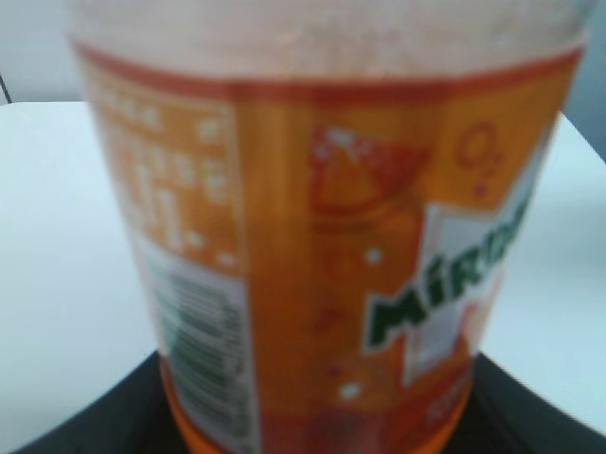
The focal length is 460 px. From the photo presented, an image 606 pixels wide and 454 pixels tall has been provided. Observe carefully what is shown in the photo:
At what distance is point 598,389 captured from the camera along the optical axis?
19.9 centimetres

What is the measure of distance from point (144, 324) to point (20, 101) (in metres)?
0.446

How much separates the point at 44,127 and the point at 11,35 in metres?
0.138

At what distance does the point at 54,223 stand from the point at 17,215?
35 millimetres

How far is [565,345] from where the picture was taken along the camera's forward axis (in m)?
0.218

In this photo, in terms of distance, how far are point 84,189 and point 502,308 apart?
311 mm

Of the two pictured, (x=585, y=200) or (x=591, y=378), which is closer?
(x=591, y=378)

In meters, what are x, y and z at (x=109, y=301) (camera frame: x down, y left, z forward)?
(0.051, 0.110, 0.265)

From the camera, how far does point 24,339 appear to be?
0.804 ft

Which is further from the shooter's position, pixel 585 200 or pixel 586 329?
pixel 585 200

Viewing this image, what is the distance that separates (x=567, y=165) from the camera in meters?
0.347

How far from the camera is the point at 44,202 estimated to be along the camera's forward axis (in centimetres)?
35.8

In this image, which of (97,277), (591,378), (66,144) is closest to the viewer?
(591,378)

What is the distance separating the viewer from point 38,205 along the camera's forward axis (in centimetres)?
35.5

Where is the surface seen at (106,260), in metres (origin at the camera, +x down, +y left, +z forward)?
(0.031, 0.124, 0.296)

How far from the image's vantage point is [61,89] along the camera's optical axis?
1.825 feet

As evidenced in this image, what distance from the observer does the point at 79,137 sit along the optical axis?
45.2 cm

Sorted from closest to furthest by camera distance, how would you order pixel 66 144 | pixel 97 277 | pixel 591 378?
pixel 591 378 < pixel 97 277 < pixel 66 144

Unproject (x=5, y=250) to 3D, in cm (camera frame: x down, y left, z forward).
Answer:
(2.5, 19.6, 31.0)

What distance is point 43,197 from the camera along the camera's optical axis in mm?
365

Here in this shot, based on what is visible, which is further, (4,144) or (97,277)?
(4,144)

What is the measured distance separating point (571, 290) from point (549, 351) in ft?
0.151

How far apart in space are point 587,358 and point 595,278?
58mm
